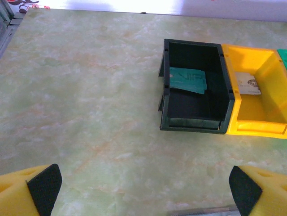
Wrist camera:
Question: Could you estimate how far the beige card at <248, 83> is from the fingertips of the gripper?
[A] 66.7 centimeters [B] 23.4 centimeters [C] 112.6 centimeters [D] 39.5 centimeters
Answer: [D]

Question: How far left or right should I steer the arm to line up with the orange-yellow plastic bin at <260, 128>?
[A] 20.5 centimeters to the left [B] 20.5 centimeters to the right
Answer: [B]

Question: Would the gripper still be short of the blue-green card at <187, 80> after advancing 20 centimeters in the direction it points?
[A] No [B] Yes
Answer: [B]

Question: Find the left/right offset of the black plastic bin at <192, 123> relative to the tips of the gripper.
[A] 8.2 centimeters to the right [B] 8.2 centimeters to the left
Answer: [A]

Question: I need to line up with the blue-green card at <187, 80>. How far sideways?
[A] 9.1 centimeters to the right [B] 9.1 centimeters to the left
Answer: [A]

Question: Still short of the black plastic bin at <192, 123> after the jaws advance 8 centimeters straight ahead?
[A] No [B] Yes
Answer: [B]

